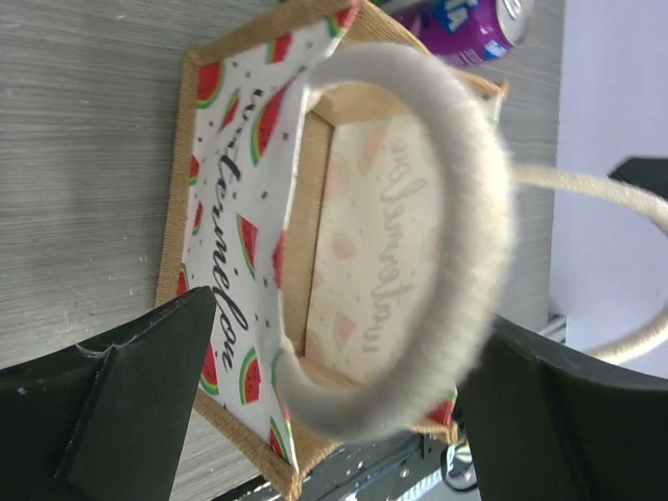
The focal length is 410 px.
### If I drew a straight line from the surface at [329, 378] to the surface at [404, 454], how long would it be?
Close to 0.219 m.

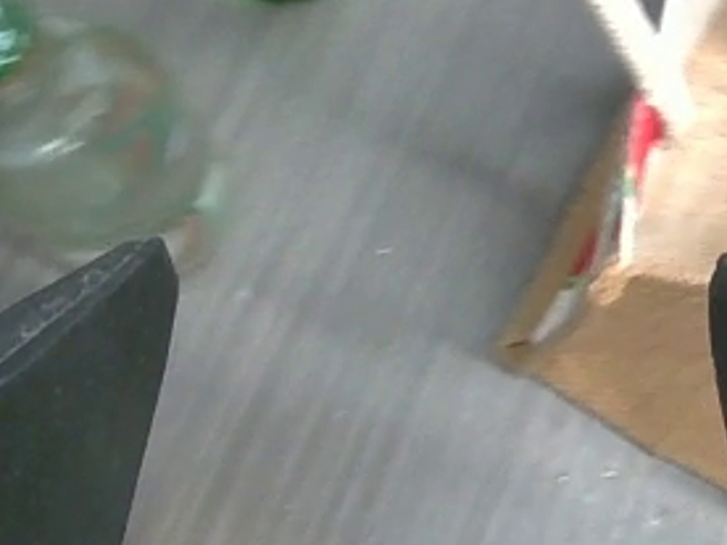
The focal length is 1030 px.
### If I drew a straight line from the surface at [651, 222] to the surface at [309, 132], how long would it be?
Close to 0.135 m.

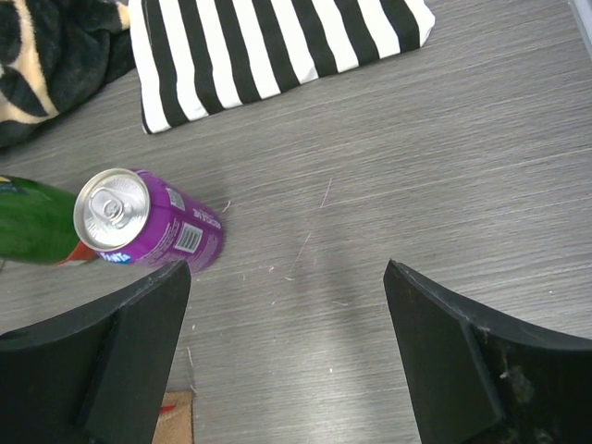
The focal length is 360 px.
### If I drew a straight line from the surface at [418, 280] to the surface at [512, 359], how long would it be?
Close to 0.054 m.

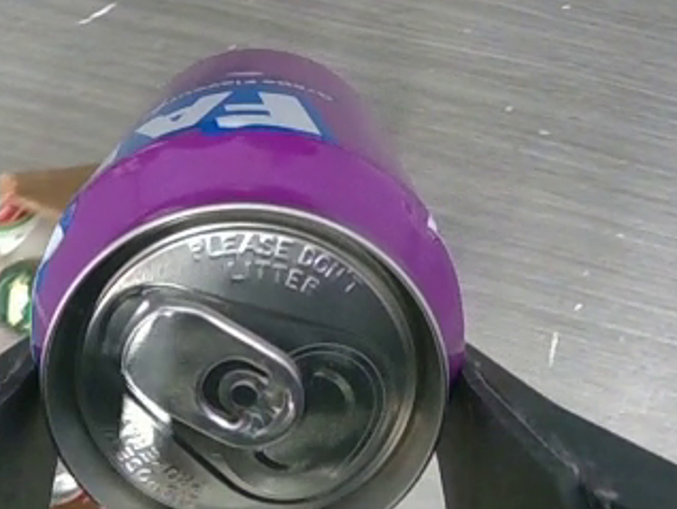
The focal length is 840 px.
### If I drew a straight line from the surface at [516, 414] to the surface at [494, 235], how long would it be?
Close to 0.348 m.

